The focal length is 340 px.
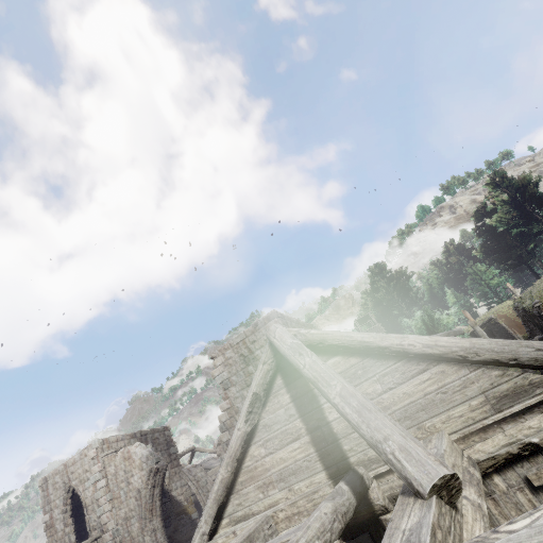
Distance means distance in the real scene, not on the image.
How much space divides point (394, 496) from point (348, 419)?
297 cm

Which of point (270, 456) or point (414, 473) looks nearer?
point (414, 473)

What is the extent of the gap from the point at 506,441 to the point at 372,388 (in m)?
2.15

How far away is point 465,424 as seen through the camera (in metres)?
5.84

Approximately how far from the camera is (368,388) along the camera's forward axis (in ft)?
21.9

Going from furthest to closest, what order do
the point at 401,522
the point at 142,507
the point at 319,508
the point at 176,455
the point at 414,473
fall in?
the point at 176,455
the point at 142,507
the point at 319,508
the point at 414,473
the point at 401,522

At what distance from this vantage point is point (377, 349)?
21.7 ft

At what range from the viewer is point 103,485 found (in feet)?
57.5

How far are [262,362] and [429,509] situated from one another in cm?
482

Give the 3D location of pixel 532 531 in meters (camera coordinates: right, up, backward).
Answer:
(1.47, -1.48, -1.94)

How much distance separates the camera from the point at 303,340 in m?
7.29

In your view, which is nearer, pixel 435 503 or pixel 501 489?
pixel 435 503

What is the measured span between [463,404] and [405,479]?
10.0 ft

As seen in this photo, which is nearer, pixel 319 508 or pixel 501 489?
pixel 319 508

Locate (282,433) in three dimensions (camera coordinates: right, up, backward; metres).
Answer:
(0.21, -3.58, -7.31)

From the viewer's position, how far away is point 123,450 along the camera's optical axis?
715 inches

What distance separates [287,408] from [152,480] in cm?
1385

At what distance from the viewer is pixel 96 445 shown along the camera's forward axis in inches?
729

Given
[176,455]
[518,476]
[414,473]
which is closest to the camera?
[414,473]

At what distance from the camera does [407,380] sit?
21.0ft

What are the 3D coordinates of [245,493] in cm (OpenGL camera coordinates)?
(-59, -505, -741)

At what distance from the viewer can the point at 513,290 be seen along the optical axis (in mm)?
34063

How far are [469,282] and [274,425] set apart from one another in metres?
53.9
